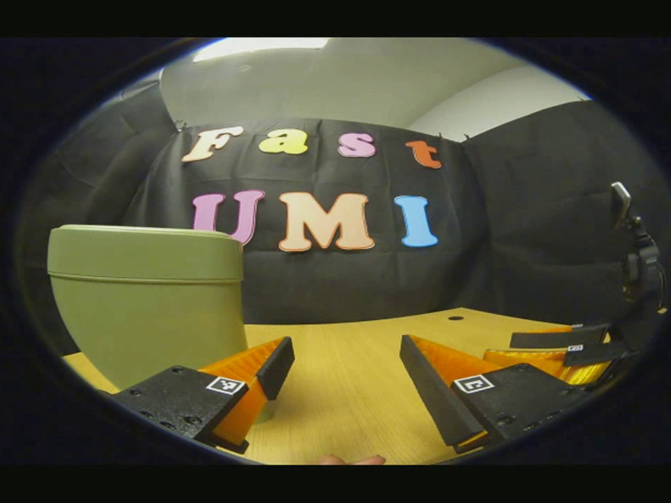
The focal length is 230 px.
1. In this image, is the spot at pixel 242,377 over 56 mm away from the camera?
Yes.
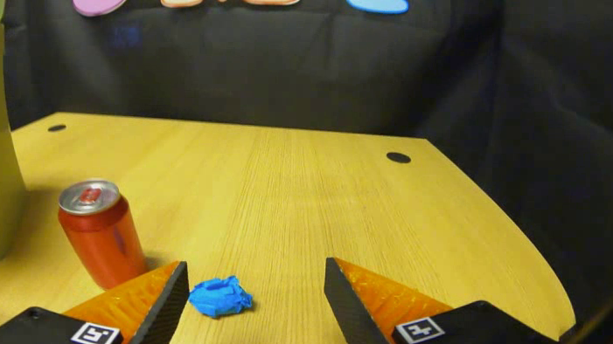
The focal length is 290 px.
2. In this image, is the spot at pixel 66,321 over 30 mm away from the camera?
Yes.
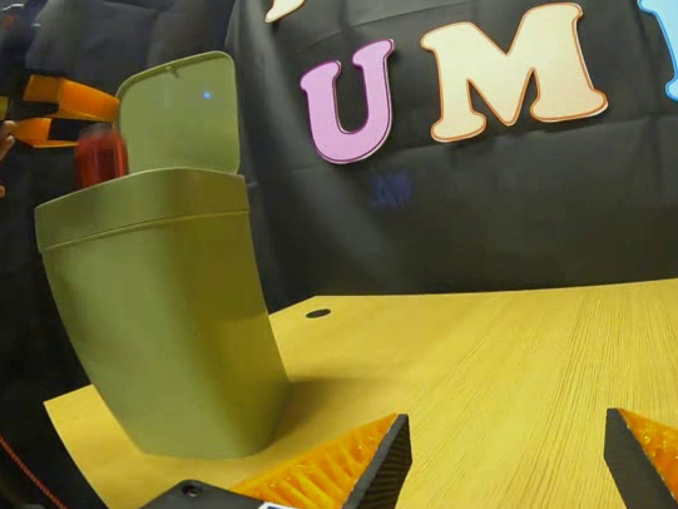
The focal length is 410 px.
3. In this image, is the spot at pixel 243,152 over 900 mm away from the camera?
Yes.
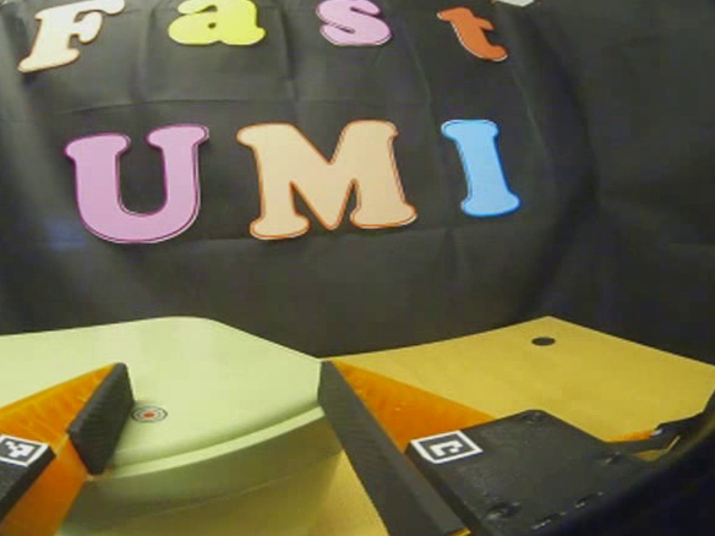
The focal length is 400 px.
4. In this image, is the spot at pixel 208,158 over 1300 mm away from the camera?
No.
